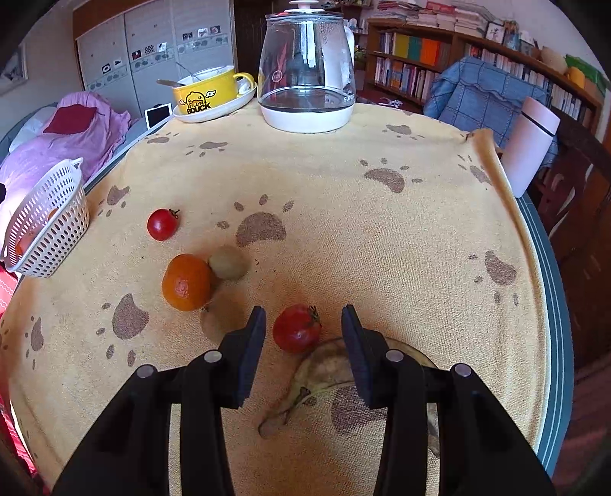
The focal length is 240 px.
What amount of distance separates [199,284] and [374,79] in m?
1.944

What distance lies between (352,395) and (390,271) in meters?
0.096

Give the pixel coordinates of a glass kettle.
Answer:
(307, 73)

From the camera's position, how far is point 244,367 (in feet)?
0.252

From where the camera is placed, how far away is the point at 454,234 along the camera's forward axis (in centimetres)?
19.4

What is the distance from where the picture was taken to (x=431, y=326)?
146 mm

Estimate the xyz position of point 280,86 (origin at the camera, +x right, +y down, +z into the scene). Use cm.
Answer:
(-3.3, -23.0, 26.9)

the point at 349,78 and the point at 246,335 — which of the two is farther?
the point at 349,78

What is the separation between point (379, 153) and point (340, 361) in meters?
0.250

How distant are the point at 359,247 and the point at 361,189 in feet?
0.235

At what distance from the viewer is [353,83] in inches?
10.77

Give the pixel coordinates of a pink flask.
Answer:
[532,145]

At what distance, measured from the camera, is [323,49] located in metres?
0.224

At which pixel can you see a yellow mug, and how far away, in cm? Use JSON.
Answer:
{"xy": [207, 94], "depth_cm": 32.9}

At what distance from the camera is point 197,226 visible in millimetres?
205

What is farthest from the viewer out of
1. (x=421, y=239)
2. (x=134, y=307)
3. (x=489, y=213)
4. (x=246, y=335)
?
(x=489, y=213)

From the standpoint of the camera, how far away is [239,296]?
0.537ft

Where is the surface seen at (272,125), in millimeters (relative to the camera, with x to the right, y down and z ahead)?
(-48, -193, 320)

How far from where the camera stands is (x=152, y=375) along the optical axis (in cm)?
6.1

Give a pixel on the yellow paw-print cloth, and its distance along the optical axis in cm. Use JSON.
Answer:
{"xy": [343, 237], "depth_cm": 19.3}

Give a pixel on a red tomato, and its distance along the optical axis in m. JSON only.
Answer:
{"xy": [296, 333], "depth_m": 0.127}

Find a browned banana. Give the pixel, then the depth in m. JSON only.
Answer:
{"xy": [324, 370], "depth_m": 0.115}

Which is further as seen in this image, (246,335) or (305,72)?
(305,72)
